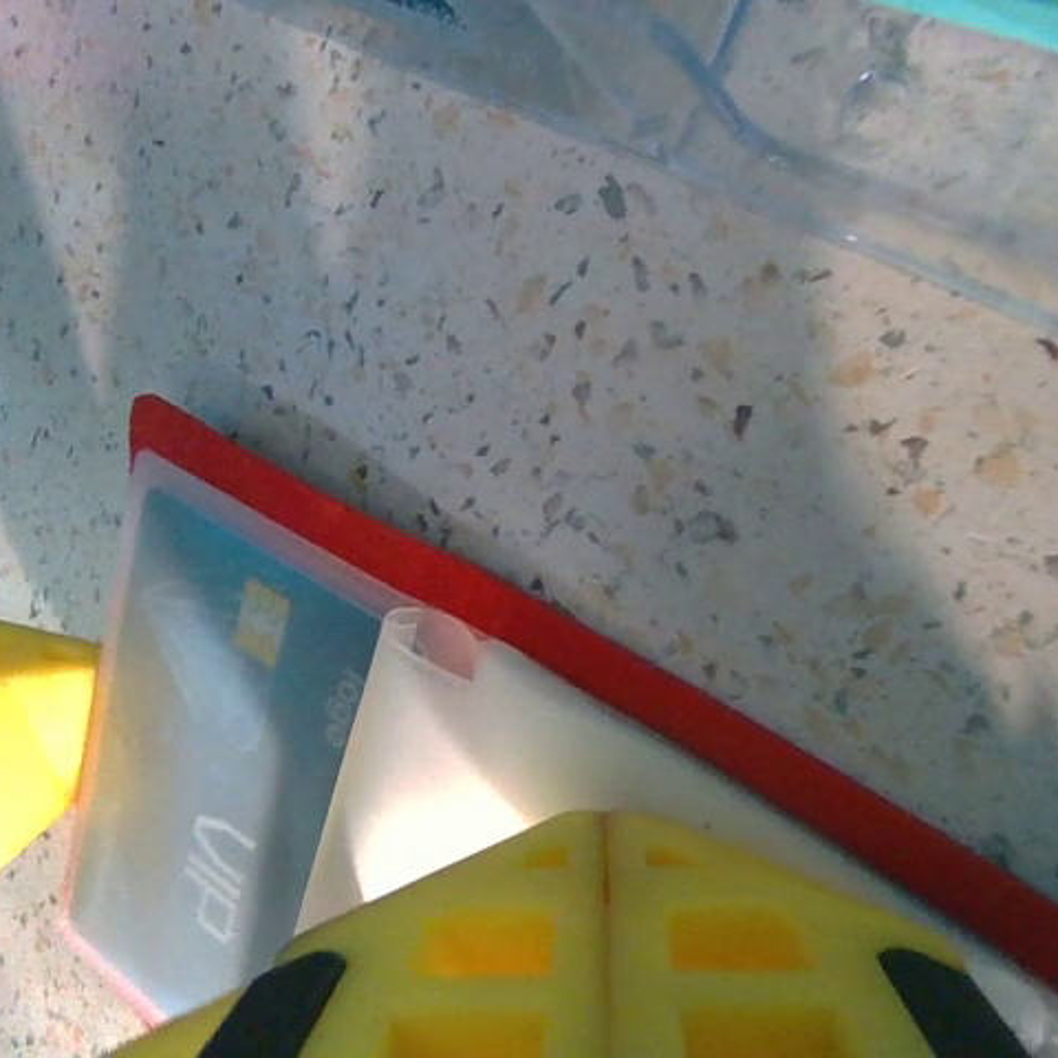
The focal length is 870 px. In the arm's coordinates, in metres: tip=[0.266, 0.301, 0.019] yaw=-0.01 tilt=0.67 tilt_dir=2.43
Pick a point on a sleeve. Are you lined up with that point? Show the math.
Sleeve: pixel (428, 772)
Going straight down, the gripper lands at: (650, 829)
Gap right in the image: about -0.024 m
Gap up in the image: about 0.006 m
Image right, in the arm's axes = (cos(yaw), sin(yaw)) = (cos(-0.01), sin(-0.01)) = (1.000, -0.010)
Image up, in the arm's axes = (-sin(yaw), cos(yaw)) = (0.010, 1.000)
Move = gap right * image right + gap up * image up = -0.024 * (1.000, -0.010) + 0.006 * (0.010, 1.000) = (-0.024, 0.006) m
Goal = tip + move = (0.266, 0.301) + (-0.024, 0.006) = (0.242, 0.307) m
Length of the move = sqrt((-0.024)^2 + 0.006^2) = 0.025 m
Lined up (within 0.02 m)? 0.025 >= 0.02, so no
